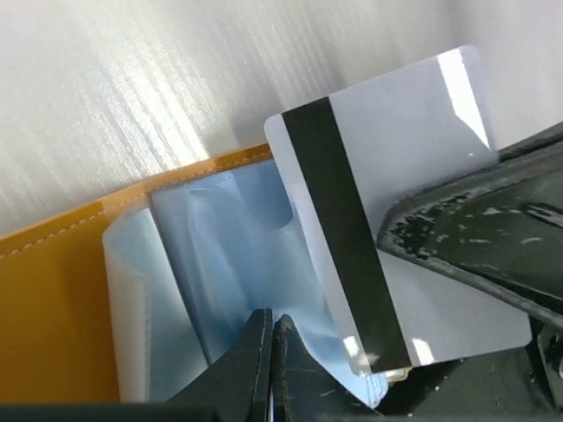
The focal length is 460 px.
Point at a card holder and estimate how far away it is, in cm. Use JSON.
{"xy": [4, 325], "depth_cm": 11.5}
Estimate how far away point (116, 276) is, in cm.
11.9
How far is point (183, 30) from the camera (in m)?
0.13
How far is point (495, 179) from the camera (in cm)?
10.9
